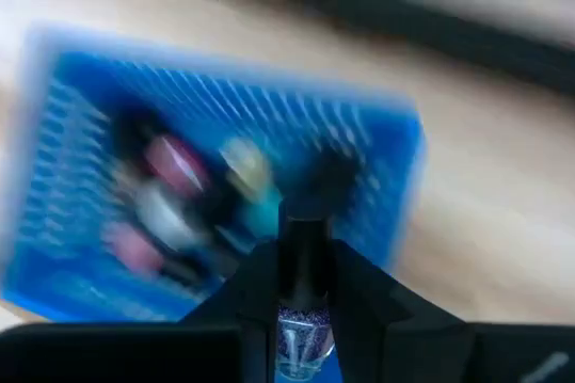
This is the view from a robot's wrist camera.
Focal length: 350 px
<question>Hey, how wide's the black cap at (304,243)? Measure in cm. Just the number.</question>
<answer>1.4</answer>
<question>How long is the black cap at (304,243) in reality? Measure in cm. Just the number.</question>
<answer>3.1</answer>
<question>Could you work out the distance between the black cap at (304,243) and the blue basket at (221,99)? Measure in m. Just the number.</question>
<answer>0.093</answer>
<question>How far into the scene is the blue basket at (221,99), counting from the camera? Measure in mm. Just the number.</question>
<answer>159</answer>
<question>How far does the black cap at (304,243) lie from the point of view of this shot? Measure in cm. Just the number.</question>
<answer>9.2</answer>
